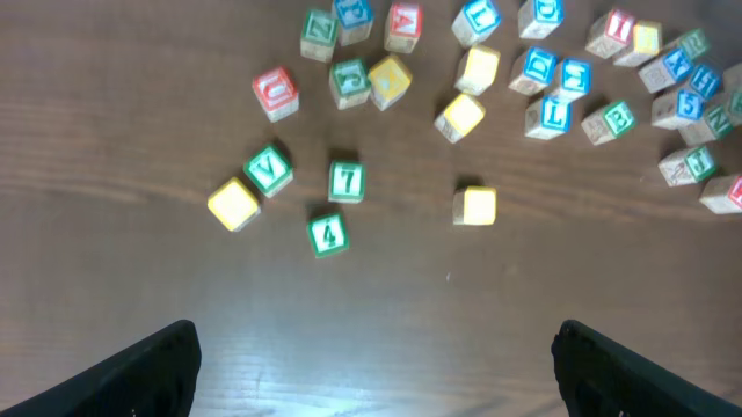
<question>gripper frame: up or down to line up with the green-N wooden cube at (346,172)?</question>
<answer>You'd move down.</answer>
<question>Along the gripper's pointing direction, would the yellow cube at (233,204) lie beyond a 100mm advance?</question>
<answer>Yes.</answer>
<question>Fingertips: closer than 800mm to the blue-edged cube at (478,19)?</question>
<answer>Yes.</answer>
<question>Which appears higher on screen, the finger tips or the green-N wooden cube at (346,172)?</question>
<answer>The green-N wooden cube at (346,172) is higher in the picture.</answer>
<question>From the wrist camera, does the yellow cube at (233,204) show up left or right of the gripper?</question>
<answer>Hmm, left.</answer>
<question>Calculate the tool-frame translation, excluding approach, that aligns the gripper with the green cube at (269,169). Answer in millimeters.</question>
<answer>In the tool frame, pointing the fingers straight at the green cube at (269,169) calls for a shift of 88mm to the left and 38mm down.</answer>
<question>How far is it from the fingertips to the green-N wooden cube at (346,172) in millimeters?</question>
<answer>Around 245mm, I'd say.</answer>
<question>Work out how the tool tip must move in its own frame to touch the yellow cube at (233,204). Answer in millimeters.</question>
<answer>You'd move 116mm to the left, 62mm down and 211mm forward.</answer>
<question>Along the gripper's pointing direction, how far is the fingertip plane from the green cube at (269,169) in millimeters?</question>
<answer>Approx. 231mm.</answer>
